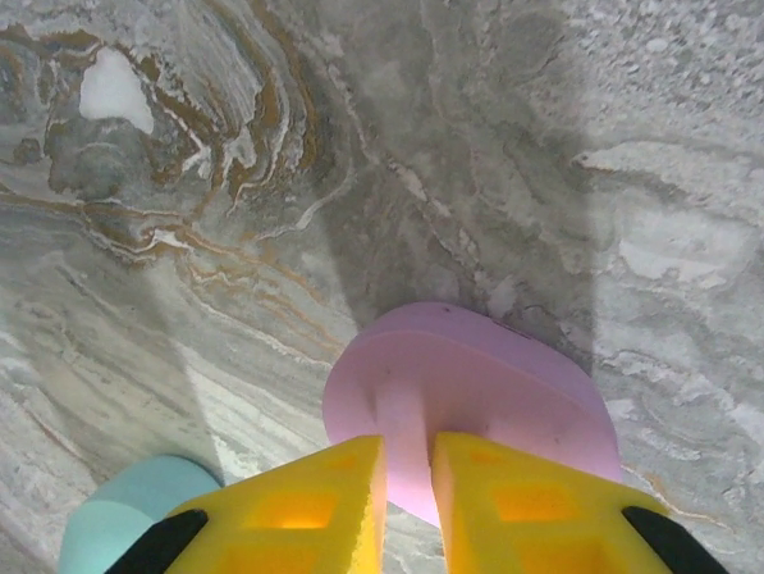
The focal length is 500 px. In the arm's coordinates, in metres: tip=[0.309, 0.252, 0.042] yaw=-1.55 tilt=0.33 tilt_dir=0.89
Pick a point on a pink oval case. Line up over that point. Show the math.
Pink oval case: pixel (485, 369)
Spot straight below the gripper: (418, 450)
Gap right in the image ≈ 0.012 m
Gap up in the image ≈ 0.018 m
Image right, in the arm's axes = (cos(yaw), sin(yaw)) = (cos(-1.55), sin(-1.55)) = (0.021, -1.000)
Image up, in the arm's axes = (-sin(yaw), cos(yaw)) = (1.000, 0.021)
Move = gap right * image right + gap up * image up = 0.012 * (0.021, -1.000) + 0.018 * (1.000, 0.021) = (0.018, -0.012) m
Goal = tip + move = (0.309, 0.252) + (0.018, -0.012) = (0.327, 0.240) m
Distance to move = sqrt(0.018^2 + (-0.012)^2) = 0.022 m
Already lined up (within 0.02 m)? 0.022 >= 0.02, so no
